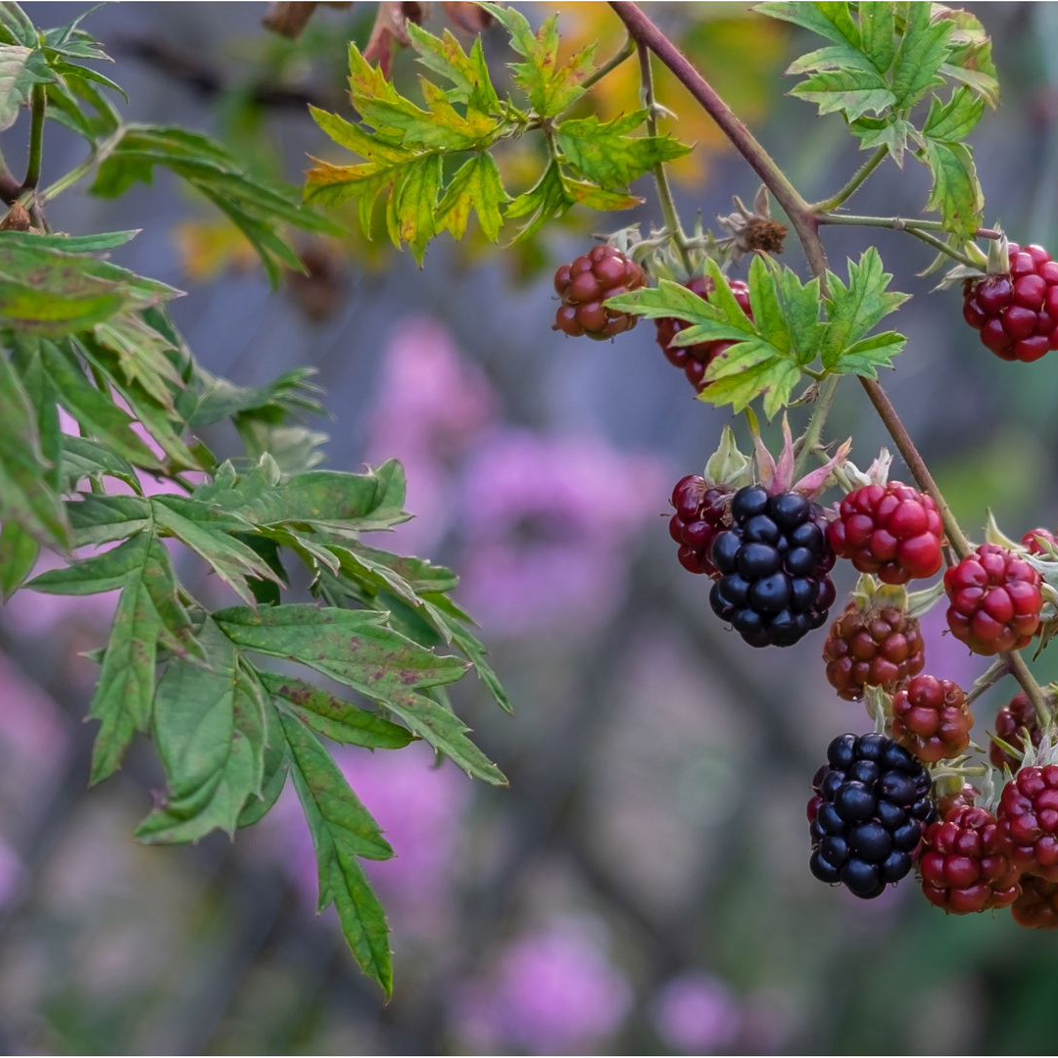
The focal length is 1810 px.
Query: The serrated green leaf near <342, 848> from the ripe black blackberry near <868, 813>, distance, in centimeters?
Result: 6.8 centimeters
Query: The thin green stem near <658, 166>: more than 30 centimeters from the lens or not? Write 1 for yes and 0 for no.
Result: 0
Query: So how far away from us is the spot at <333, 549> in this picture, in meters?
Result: 0.234 meters
